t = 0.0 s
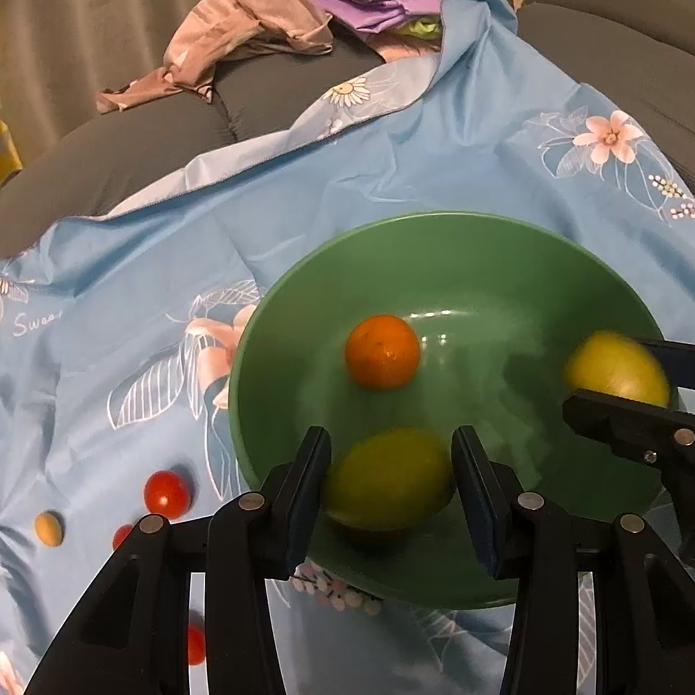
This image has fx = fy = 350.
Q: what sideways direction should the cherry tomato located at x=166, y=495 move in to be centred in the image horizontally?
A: Right.
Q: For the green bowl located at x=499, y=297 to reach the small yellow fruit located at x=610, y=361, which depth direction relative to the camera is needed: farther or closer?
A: Closer.
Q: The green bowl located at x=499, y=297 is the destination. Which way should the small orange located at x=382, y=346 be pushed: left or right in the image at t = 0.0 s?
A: Right.
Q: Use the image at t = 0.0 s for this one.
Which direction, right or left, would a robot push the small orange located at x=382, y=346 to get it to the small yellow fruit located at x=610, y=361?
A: Right.
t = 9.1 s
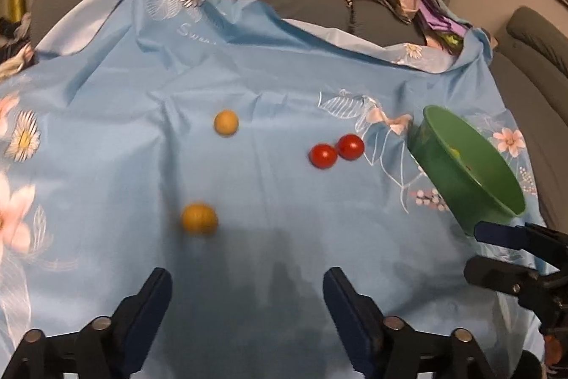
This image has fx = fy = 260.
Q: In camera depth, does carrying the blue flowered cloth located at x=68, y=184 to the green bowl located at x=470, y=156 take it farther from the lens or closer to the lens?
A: Farther.
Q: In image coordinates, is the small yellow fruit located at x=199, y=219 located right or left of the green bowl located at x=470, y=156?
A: Left.
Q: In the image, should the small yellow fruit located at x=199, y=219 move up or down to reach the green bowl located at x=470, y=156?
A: Up.
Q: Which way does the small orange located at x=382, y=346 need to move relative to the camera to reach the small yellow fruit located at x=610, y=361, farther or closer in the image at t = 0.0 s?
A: Closer.
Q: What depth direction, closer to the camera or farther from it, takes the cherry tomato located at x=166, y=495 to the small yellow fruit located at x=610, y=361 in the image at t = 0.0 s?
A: Closer.
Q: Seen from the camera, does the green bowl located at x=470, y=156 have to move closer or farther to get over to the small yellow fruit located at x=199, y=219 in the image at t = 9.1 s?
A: Closer.
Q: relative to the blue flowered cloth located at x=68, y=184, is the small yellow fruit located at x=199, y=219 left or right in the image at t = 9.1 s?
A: Right.
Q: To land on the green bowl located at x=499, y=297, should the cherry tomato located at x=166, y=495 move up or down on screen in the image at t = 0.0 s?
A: Up.
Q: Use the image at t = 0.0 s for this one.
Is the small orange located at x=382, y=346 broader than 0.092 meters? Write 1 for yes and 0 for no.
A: 0
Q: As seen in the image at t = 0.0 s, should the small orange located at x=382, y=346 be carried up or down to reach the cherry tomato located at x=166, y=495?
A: Down.
